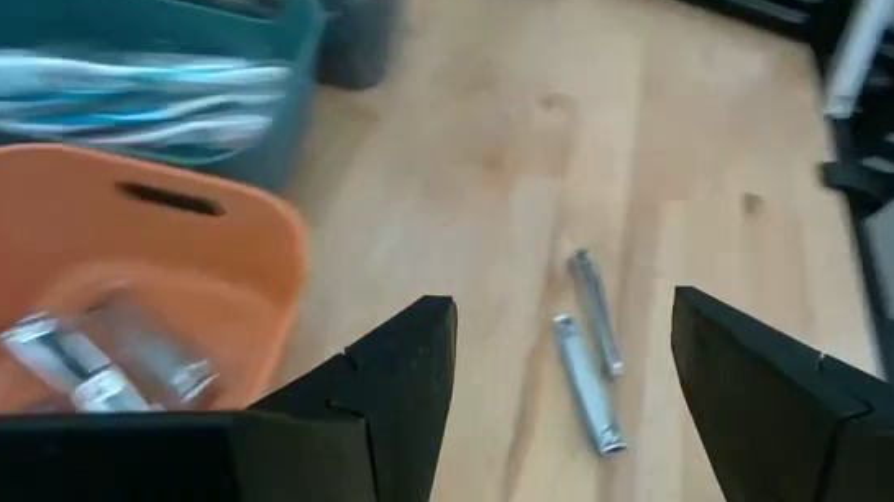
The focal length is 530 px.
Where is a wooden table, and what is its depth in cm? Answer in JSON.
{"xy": [478, 127], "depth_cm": 39.7}
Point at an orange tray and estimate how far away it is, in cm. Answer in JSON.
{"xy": [232, 241], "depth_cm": 25.8}
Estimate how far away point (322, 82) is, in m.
0.380
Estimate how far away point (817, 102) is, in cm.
52.3
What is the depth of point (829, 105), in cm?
51.8
